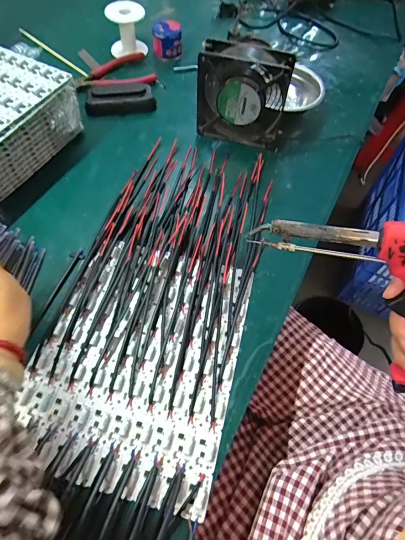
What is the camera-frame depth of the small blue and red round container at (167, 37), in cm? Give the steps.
Opposite edges: (167, 19), (167, 60)
True span across the view ≈ 7.2 cm
Apparent span = 60 - 19 = 41 px
Focal length ≈ 340 px
Depth = focal length × true span / apparent span = 340 × 7.2 / 41 = 59.7 cm
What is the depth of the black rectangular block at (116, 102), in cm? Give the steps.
Opposite edges: (85, 102), (154, 98)
True span across the view ≈ 11.0 cm
Apparent span = √((154 - 85)² + (102 - 98)²) = 69 px
Depth = focal length × true span / apparent span = 340 × 11.0 / 69 = 54.2 cm
